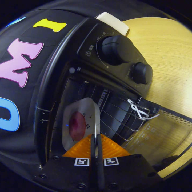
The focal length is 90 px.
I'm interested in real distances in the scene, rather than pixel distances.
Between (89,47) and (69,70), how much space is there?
1.14 inches

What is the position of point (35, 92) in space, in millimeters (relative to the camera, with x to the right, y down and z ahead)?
(-403, -30, 487)

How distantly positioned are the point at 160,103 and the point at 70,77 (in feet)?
0.59

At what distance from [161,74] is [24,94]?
0.70 metres

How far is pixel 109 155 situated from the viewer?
7.4 cm

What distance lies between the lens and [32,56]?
0.41 meters

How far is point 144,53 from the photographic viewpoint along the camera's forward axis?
207 mm

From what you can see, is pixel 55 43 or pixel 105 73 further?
pixel 55 43

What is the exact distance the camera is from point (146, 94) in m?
0.18

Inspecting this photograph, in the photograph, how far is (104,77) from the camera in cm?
9.0

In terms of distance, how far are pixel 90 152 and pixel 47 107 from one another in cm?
7.5

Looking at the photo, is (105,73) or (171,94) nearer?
(105,73)

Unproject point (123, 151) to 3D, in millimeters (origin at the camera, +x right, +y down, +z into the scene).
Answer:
(32, 74, 79)

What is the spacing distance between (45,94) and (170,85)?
0.22 metres

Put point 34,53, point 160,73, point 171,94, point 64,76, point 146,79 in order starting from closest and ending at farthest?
point 64,76 → point 146,79 → point 171,94 → point 160,73 → point 34,53

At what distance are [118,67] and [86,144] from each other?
12.0cm

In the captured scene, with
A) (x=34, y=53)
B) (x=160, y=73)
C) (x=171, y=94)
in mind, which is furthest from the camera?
(x=34, y=53)

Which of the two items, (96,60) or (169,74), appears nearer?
(96,60)

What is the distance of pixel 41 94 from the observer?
5.9cm

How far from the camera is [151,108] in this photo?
0.425 ft

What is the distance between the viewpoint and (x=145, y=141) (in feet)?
0.48

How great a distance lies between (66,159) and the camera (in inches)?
2.27

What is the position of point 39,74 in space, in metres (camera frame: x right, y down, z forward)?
(-0.372, -0.166, 0.480)
